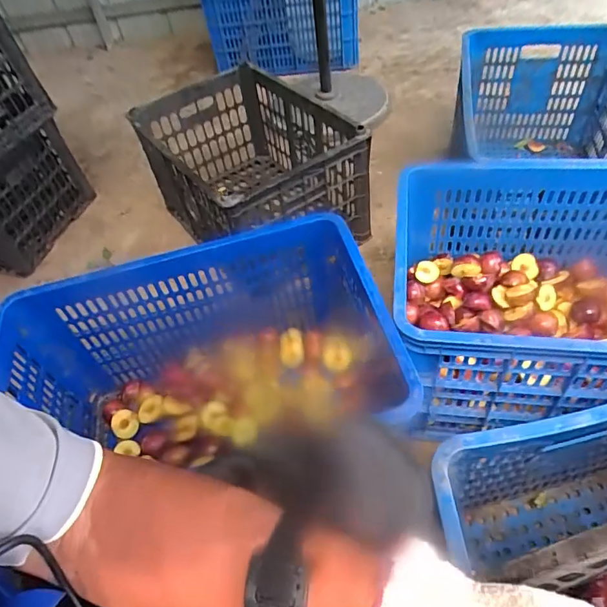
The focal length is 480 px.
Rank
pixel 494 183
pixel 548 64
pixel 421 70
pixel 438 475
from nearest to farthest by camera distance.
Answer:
pixel 438 475 < pixel 494 183 < pixel 548 64 < pixel 421 70

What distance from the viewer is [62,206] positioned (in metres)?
1.23

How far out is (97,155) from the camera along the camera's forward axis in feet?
4.81

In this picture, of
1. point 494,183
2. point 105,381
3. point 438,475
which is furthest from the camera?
point 105,381

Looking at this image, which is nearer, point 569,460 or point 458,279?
point 569,460

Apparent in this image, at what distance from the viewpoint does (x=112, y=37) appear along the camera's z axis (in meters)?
1.69

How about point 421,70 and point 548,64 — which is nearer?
point 548,64

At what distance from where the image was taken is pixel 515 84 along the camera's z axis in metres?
1.25

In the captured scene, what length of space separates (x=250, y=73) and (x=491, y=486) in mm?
945

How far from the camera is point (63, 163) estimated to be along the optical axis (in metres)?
1.22

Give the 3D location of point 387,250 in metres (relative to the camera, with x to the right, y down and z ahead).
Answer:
(0.190, -0.121, 1.080)

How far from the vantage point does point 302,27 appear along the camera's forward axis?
1342 mm

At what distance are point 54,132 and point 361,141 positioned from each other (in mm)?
782

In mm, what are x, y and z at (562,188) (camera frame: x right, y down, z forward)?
(439, -195, 808)

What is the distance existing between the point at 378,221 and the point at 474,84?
477mm

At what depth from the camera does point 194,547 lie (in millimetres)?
277

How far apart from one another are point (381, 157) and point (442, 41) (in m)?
0.55

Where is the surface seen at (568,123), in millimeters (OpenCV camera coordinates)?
(719, -488, 1290)

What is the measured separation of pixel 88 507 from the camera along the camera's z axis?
11.69 inches

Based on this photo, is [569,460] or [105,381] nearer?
[569,460]

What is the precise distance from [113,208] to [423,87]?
1007 millimetres

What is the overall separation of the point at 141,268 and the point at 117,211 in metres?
0.64

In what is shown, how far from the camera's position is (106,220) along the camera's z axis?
1.22 meters
